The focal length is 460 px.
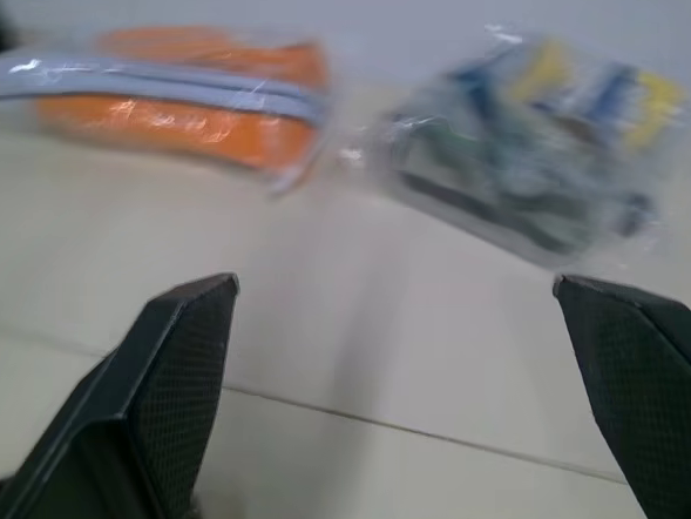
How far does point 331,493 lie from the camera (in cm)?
20.2

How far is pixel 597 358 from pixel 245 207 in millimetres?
273

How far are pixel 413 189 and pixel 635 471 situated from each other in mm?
252

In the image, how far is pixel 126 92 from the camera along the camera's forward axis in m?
0.318

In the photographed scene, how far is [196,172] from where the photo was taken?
0.346 m

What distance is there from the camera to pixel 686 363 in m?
0.065

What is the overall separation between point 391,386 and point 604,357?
167 mm

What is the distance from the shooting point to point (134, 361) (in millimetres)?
62

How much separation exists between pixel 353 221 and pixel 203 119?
5.08 inches

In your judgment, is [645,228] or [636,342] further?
[645,228]

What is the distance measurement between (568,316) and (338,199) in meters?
0.253

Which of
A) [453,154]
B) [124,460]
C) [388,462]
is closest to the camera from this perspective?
[124,460]

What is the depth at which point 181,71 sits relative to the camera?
0.330 meters

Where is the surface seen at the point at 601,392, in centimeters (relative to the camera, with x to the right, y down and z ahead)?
(4.6, 2.4, 8.5)

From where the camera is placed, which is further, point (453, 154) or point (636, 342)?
point (453, 154)

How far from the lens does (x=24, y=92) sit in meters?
0.311

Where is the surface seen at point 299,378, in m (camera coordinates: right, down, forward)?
(-0.024, 0.062, 0.240)

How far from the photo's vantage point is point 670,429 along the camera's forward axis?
0.067 meters

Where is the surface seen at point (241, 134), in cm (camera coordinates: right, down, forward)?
(-7.7, -9.3, 34.2)

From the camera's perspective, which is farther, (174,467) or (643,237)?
(643,237)

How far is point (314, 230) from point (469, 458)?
0.171 metres

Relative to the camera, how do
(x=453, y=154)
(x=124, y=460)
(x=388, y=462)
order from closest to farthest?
(x=124, y=460) < (x=388, y=462) < (x=453, y=154)

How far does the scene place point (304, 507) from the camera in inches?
7.71
